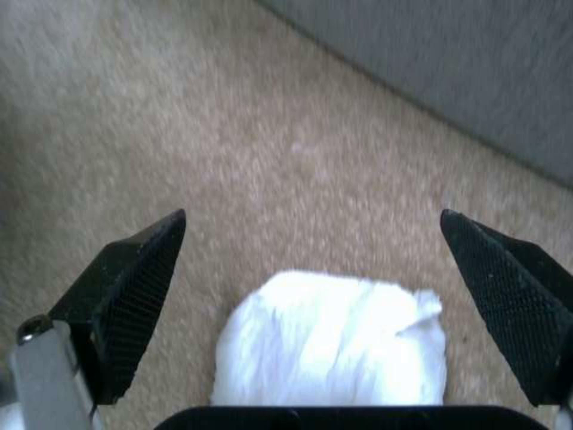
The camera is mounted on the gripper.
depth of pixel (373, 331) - 0.186 metres
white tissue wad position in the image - (335, 341)
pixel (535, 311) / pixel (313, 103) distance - 0.192 metres
